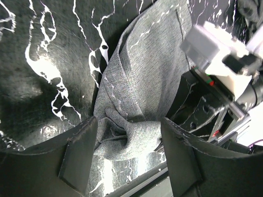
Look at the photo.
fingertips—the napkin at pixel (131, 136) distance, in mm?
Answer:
40
